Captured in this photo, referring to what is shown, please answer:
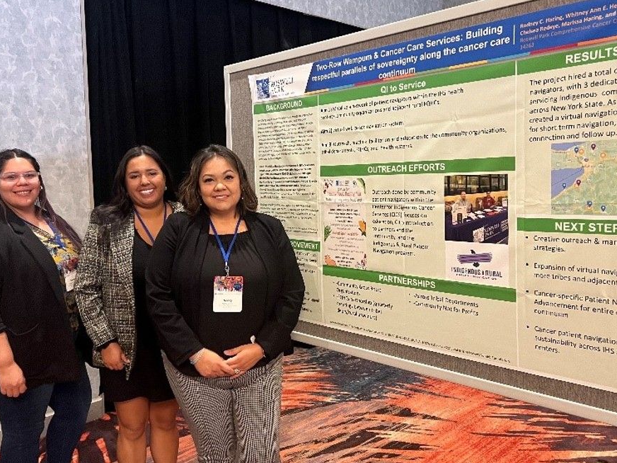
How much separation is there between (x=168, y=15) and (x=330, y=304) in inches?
92.9

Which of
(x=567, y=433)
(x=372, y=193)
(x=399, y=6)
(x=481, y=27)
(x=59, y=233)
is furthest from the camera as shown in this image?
(x=399, y=6)

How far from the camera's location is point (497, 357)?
1.44 meters

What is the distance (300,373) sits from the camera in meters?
3.78

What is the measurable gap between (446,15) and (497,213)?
19.8 inches

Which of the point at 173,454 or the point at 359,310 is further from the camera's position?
the point at 173,454

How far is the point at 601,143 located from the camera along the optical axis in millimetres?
1210

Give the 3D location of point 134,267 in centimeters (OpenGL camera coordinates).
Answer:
(-57, -12, -188)

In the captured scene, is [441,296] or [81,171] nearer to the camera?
[441,296]

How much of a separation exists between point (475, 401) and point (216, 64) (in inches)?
100

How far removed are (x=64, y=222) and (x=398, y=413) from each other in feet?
6.25

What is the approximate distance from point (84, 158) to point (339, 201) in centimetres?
175

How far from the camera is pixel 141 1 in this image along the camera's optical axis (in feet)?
10.7

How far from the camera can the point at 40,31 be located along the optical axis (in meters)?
2.77

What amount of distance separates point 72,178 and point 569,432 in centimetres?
272

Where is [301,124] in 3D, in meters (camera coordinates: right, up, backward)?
(-0.02, 0.34, -1.85)

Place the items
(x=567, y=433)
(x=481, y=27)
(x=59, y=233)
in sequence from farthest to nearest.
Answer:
1. (x=567, y=433)
2. (x=59, y=233)
3. (x=481, y=27)

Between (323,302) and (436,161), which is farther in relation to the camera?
(323,302)

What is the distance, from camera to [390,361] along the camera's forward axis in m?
1.68

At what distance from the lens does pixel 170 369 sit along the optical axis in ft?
5.92

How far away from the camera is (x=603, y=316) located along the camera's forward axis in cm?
125

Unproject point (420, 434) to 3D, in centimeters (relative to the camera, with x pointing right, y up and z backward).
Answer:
(53, -96, -278)

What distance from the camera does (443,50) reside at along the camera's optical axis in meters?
1.44
